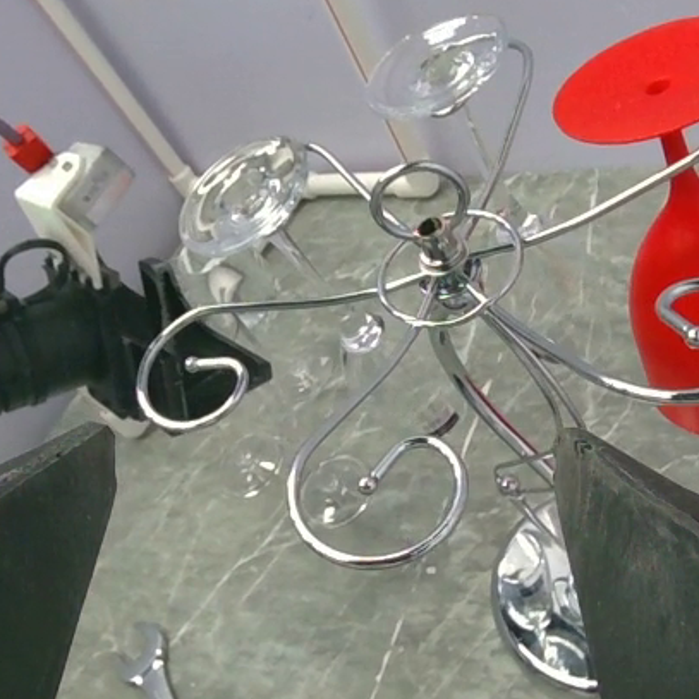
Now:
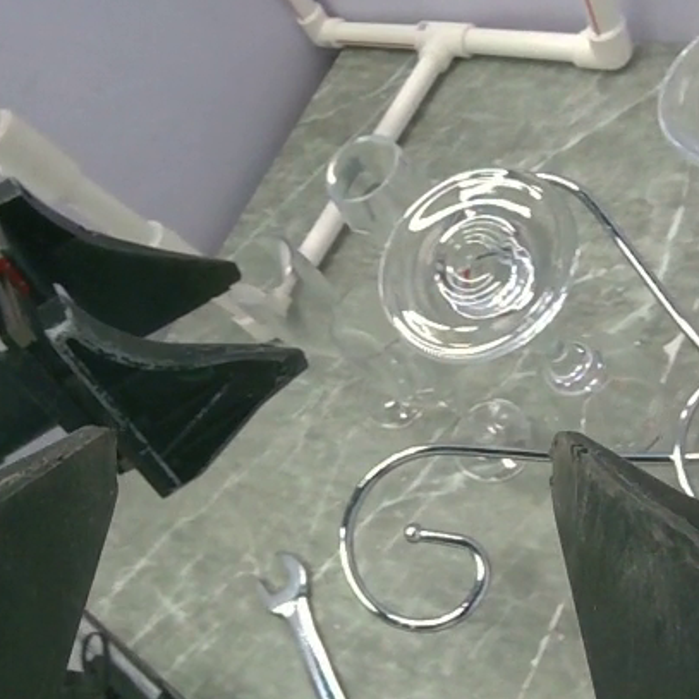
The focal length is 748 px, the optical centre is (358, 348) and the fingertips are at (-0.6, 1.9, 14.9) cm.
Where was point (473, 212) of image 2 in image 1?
[248, 167]
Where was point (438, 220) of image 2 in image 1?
[223, 177]
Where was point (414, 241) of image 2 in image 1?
[212, 194]
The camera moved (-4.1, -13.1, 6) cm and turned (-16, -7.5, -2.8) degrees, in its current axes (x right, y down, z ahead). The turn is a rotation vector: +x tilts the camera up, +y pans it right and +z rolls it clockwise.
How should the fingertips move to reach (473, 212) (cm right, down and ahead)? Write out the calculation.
Match in image 1: (248, 167)
Lens distortion: small
With the camera's turn undone = (248, 167) rotated by (16, 7.5, 2.8) degrees = (356, -77)
Shift in y = -77 − 212 = -289 px
Pixels from centre = -77 − 348 = -425 px
Depth = (focal length × move down − pixels from centre × move ahead) / shift = (748 × (-13.1) − (-425) × 6) / (-289) = (-9798.8 − (-2550)) / (-289) = -7248.8 / (-289) = 25.1 cm
Right of the camera = (x − centre x) × depth / focal length = (473 − 358) × 25.1 / 748 = 3.9 cm
Down from the camera = (y − centre y) × depth / focal length = (212 − 348) × 25.1 / 748 = -4.6 cm
Offset = (right, down, depth) − fingertips = (3.9, -4.6, 25.1) − (-0.6, 1.9, 14.9) = (4.5, -6.5, 10.2) cm
Would closing now pinch that exact spot? no
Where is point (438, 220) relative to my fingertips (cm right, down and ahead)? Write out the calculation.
Match in image 1: (223, 177)
Lens distortion: small
With the camera's turn undone = (223, 177) rotated by (16, 7.5, 2.8) degrees = (328, -65)
Shift in y = -65 − 220 = -285 px
Pixels from centre = -65 − 348 = -413 px
Depth = (focal length × move down − pixels from centre × move ahead) / shift = (748 × (-13.1) − (-413) × 6) / (-285) = (-9798.8 − (-2478)) / (-285) = -7320.8 / (-285) = 25.7 cm
Right of the camera = (x − centre x) × depth / focal length = (438 − 358) × 25.7 / 748 = 2.7 cm
Down from the camera = (y − centre y) × depth / focal length = (220 − 348) × 25.7 / 748 = -4.4 cm
Offset = (right, down, depth) − fingertips = (2.7, -4.4, 25.7) − (-0.6, 1.9, 14.9) = (3.3, -6.3, 10.8) cm
Would closing now pinch that exact spot? no
